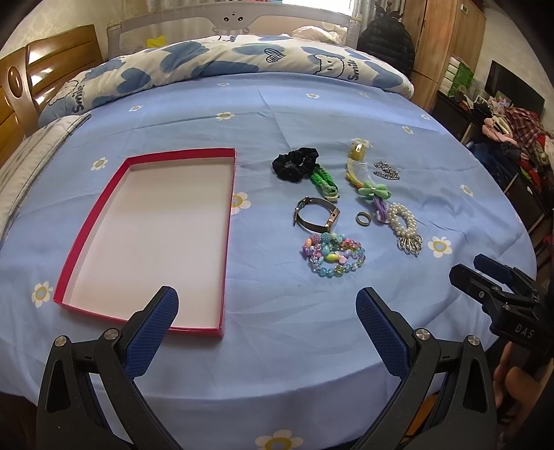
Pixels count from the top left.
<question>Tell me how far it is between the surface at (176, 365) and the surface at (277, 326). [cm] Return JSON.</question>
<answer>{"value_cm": 10.3}</answer>
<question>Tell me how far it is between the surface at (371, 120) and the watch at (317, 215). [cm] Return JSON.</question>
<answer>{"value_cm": 48.0}</answer>
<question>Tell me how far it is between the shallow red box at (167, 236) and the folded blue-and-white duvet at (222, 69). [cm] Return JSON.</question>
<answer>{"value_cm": 79.1}</answer>
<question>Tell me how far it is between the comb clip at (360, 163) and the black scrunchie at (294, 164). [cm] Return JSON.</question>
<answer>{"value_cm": 14.2}</answer>
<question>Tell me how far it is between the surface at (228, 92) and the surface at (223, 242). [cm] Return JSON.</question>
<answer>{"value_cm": 57.7}</answer>
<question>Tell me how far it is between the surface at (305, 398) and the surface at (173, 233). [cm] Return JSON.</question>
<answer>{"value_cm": 23.5}</answer>
